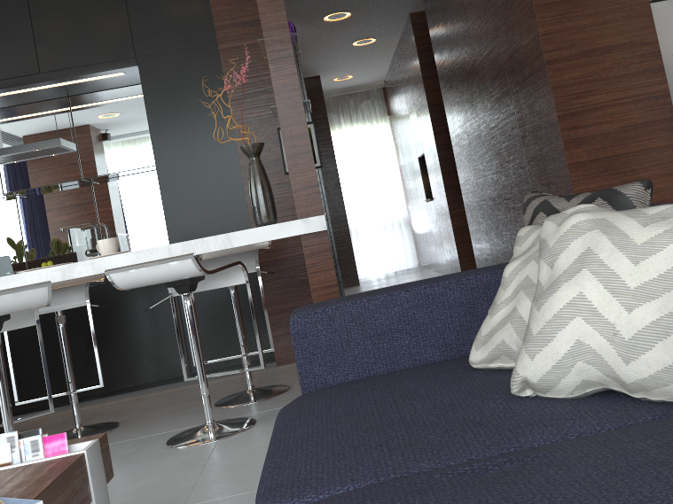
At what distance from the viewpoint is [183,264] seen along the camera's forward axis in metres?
2.93

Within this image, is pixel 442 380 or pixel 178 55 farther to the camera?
pixel 178 55

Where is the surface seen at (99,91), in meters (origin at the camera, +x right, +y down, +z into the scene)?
(-1.53, -1.04, 5.09)

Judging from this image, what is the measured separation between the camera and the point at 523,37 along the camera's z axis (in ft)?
12.4

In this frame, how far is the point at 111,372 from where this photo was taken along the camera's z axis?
4.66m

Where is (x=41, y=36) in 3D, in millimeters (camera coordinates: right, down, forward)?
(-1736, -1267, 4601)

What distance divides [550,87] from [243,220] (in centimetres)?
198

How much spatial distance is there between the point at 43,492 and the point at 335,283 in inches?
70.1

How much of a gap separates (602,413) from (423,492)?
393 mm

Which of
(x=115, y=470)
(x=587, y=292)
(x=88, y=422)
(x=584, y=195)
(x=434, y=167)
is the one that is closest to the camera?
(x=587, y=292)

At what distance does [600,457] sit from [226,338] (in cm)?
371

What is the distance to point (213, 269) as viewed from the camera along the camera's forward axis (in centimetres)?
303

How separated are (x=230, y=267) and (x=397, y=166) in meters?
7.59

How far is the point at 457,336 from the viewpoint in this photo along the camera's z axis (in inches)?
82.7

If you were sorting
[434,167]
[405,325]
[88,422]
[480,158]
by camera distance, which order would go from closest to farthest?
[405,325] → [88,422] → [480,158] → [434,167]

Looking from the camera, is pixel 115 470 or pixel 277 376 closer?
pixel 115 470

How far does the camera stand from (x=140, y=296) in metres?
4.65

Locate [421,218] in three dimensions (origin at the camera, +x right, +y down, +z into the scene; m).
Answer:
(1.01, -0.40, 9.30)

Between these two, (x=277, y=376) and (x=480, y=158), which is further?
(x=480, y=158)

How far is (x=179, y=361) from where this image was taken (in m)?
4.66

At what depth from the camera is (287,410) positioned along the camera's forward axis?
6.14 ft

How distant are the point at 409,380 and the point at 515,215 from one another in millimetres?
3089

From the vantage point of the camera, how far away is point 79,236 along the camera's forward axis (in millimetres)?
5308
